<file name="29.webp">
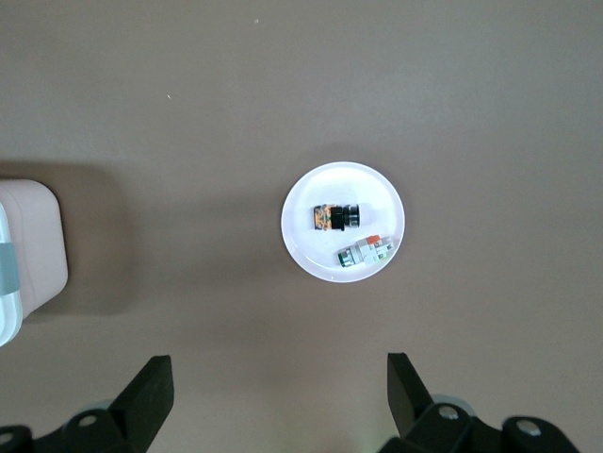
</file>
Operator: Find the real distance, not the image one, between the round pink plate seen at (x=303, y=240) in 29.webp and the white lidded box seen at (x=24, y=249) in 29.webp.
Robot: 38.6 centimetres
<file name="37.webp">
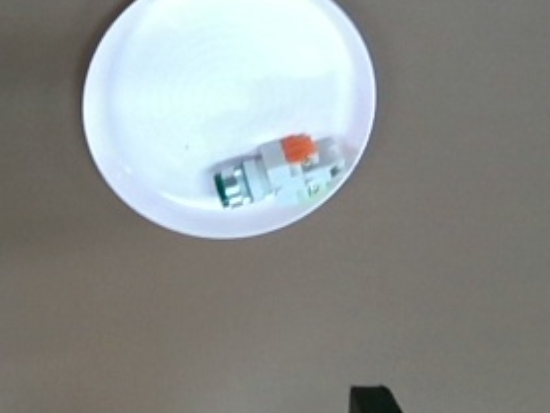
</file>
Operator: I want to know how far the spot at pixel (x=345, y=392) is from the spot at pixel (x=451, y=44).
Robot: 28.6 centimetres
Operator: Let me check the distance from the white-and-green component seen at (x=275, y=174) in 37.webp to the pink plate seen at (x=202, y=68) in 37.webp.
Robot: 8.1 centimetres
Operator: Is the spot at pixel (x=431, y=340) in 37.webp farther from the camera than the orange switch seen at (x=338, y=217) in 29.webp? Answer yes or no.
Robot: Yes
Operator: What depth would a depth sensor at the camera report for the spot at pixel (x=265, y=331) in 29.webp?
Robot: 61.3 centimetres
